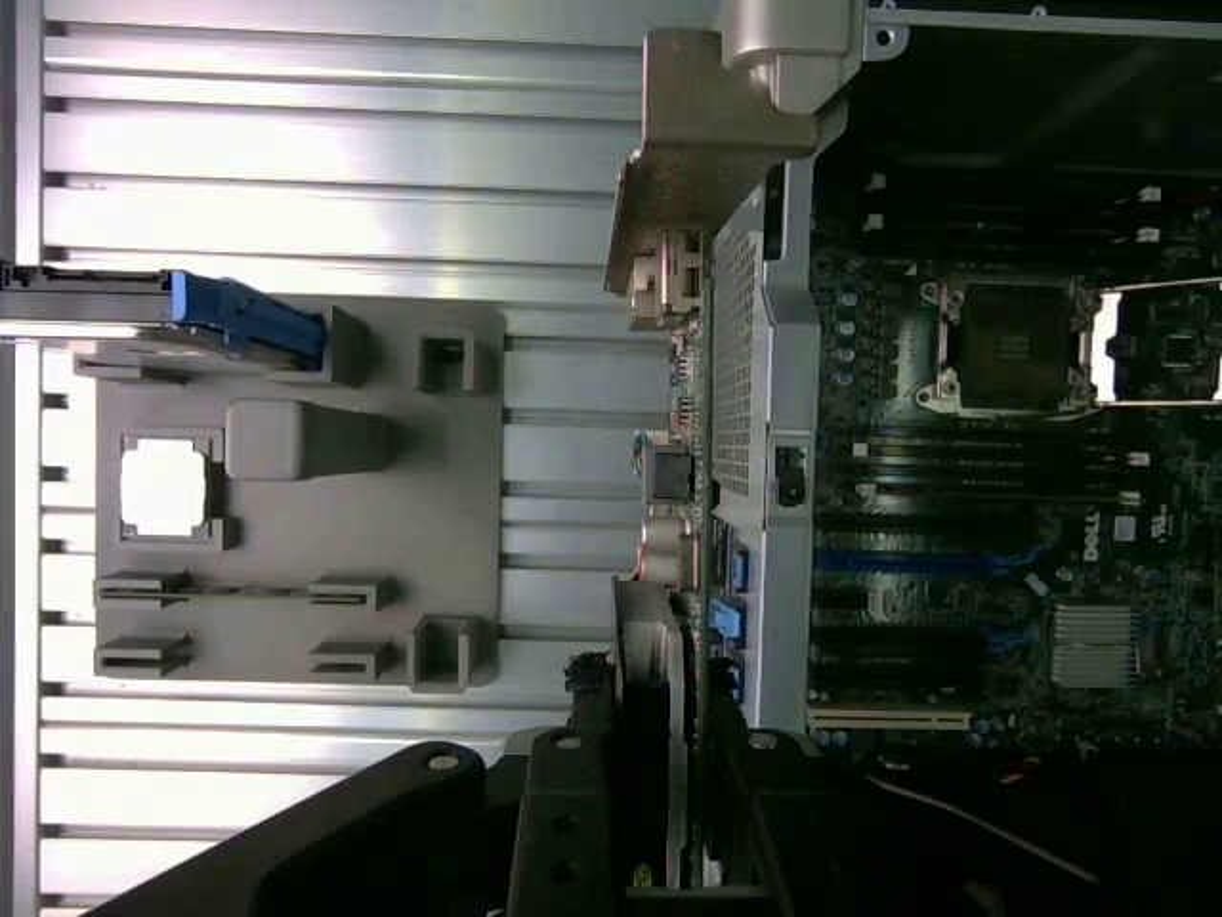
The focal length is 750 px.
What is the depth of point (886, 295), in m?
0.389
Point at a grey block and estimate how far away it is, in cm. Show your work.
Location: (277, 440)
Opposite edges: (307, 404), (307, 478)
Span in the image = 478 - 404 = 74 px
Real span ≈ 2.7 cm
Distance = focal length * real span / span in the image = 750 * 2.7 / 74 = 27.4 cm
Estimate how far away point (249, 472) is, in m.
0.265
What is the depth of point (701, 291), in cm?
13.7
